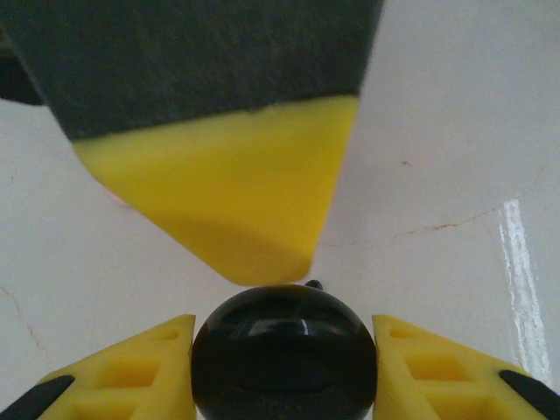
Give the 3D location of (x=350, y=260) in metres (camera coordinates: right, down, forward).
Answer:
(0.043, 0.032, 0.213)

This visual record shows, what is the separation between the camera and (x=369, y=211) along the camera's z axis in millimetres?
219

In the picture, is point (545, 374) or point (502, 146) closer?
point (545, 374)

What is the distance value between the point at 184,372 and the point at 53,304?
234 mm

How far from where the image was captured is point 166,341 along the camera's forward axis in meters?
0.078

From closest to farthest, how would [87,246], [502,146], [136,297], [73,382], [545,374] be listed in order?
[73,382] → [545,374] → [502,146] → [136,297] → [87,246]

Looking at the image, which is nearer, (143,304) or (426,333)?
(426,333)

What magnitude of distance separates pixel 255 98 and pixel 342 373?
64 mm

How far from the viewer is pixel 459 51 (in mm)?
239

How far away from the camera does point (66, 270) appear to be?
0.254 meters

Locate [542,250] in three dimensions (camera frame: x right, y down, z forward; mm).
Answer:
(148, 24, 192)

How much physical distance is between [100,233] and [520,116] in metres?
0.301

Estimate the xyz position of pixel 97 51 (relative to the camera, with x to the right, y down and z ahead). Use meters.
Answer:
(-0.021, -0.018, 0.040)

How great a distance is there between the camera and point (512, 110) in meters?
0.219

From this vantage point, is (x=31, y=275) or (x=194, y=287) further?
(x=31, y=275)

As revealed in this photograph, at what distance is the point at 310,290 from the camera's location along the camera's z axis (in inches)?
3.40

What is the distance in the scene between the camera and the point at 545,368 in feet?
0.577

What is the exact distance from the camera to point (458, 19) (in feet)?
0.810

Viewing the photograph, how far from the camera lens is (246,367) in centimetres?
7.7

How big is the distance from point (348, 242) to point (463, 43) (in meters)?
0.165

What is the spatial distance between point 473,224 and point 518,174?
42 mm

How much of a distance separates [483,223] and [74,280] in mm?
279

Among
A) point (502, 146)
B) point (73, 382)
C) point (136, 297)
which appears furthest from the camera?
point (136, 297)
